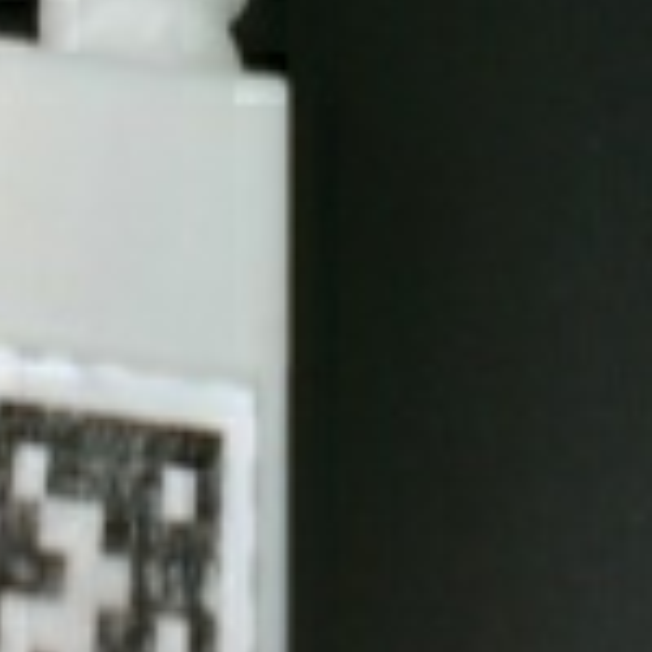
<question>What depth would a depth sensor at the camera report for the surface at (427,251)? Reply in plain English.</question>
<answer>The distance from the camera to the surface at (427,251) comes out to 13.3 centimeters.</answer>
<question>Can you see whether the surface at (231,316) or the surface at (433,453) is farther from the camera? Reply in plain English.</question>
<answer>Between the surface at (231,316) and the surface at (433,453), the greater distance from the camera belongs to the surface at (433,453).</answer>
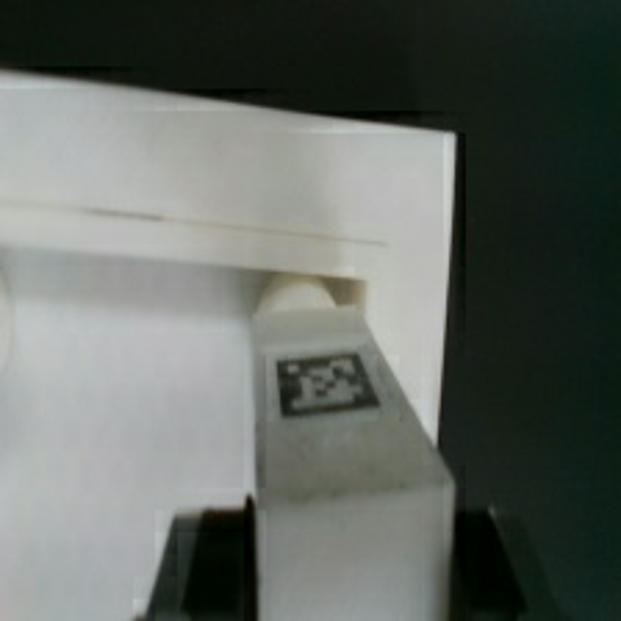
<question>What depth would a depth sensor at the camera report for the surface at (137,456)? Reply in plain English.</question>
<answer>The distance from the camera to the surface at (137,456) comes out to 15.8 centimeters.</answer>
<question>Can you see whether the surface at (439,48) or the surface at (187,142) is farther from the camera? Reply in plain English.</question>
<answer>Between the surface at (439,48) and the surface at (187,142), the greater distance from the camera belongs to the surface at (439,48).</answer>
